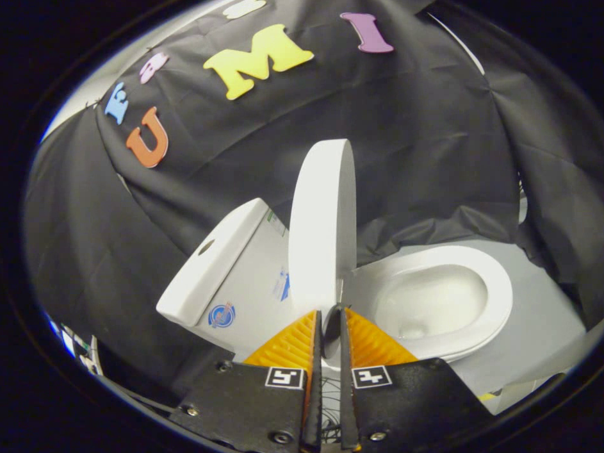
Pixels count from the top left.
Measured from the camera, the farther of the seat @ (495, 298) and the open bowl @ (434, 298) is the open bowl.
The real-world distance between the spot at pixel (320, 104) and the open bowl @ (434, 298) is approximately 0.910 metres.
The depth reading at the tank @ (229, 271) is 0.340 metres.
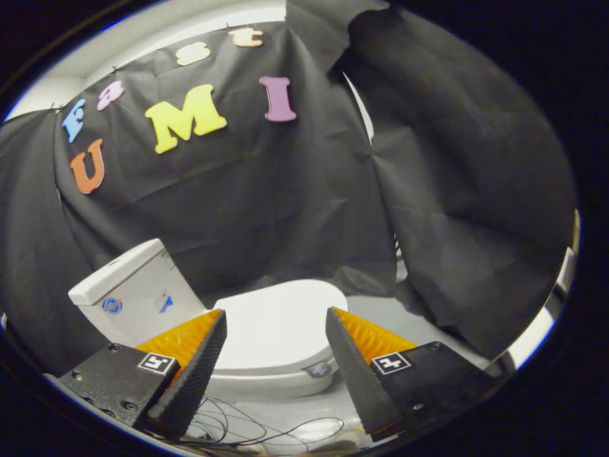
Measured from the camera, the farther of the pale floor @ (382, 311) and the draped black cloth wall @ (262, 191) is the draped black cloth wall.
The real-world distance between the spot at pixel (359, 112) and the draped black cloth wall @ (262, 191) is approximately 0.701 metres.
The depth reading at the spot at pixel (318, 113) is 0.904 metres.
